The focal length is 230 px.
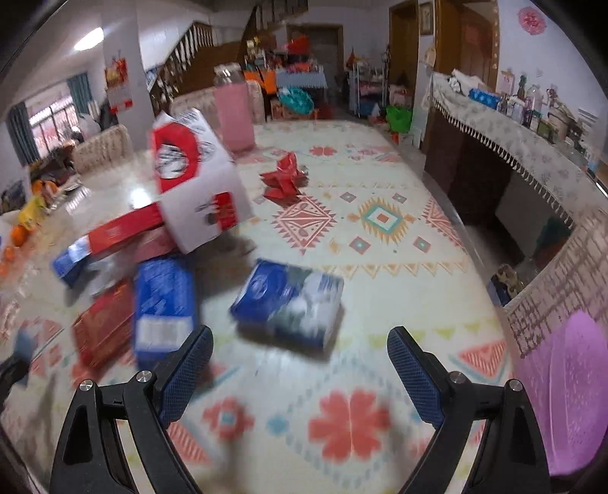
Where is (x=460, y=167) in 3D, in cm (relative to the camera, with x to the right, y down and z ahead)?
(95.2, -56.6, 105.7)

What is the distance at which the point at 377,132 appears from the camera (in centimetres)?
49.3

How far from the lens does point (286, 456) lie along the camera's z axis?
0.111 m

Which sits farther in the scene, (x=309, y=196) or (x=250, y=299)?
(x=309, y=196)

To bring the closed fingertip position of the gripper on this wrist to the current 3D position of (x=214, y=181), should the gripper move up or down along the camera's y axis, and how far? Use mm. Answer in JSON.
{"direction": "up", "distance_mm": 99}

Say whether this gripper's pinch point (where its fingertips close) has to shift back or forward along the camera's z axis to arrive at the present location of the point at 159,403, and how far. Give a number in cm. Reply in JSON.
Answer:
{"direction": "back", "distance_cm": 7.2}

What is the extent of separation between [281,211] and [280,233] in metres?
0.039

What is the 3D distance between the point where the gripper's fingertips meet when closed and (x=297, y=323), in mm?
21

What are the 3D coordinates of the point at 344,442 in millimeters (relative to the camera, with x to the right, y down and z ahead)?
(29, 116, 115)

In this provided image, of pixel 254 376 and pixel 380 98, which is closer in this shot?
pixel 254 376

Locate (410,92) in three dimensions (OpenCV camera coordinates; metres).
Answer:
(1.519, -2.340, 2.299)

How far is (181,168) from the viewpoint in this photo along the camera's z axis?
16.0 centimetres

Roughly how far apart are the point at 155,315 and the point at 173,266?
5.1 centimetres

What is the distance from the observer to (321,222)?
0.257 meters

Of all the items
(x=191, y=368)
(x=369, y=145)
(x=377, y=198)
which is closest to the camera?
(x=191, y=368)

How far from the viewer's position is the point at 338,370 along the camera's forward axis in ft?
0.495

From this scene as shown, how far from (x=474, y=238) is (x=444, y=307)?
61.76 inches

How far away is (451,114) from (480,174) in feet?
1.395

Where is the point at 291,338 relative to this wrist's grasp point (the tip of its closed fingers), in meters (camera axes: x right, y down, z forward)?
(-0.007, 0.014, 0.023)

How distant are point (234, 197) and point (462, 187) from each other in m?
1.523

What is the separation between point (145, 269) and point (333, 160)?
1.081 feet

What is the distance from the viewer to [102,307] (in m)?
0.163

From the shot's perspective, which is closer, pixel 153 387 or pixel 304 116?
pixel 153 387

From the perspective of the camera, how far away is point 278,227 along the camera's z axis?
25.5 cm

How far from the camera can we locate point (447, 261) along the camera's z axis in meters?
0.211

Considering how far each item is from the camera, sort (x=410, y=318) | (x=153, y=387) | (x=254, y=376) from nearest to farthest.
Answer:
(x=153, y=387) < (x=254, y=376) < (x=410, y=318)

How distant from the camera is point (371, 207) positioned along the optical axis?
274 millimetres
